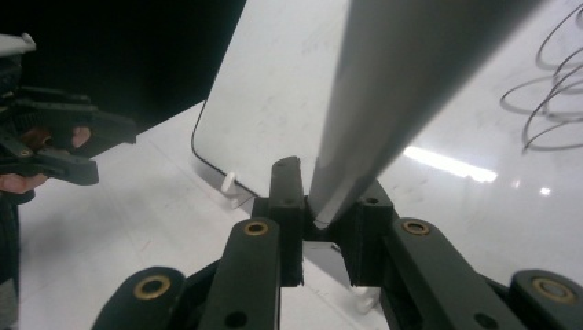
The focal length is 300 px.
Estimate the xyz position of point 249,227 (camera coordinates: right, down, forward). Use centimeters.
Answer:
(-1.0, 1.5, 7.3)

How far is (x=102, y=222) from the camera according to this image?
35.7 cm

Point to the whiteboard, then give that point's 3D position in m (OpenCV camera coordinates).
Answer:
[454,124], at (0.099, -0.024, 0.180)

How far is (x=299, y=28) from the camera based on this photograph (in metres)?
0.30

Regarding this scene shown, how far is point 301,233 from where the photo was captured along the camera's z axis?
0.259ft

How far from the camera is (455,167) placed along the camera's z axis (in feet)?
0.57

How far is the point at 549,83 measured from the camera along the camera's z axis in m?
0.15

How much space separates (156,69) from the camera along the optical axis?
23.01 inches

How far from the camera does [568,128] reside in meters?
0.14

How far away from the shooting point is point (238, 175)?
303mm

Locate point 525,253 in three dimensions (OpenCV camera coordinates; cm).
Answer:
(11.4, 4.3, 14.4)

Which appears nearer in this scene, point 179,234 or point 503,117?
point 503,117

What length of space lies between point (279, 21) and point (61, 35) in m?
0.41

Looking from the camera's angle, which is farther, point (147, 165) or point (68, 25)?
point (68, 25)

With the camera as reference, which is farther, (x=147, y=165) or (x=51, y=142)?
(x=147, y=165)

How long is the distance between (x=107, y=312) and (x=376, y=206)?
0.197 feet

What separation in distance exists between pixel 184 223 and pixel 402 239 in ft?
0.96

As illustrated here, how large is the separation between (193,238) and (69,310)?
12.0 cm
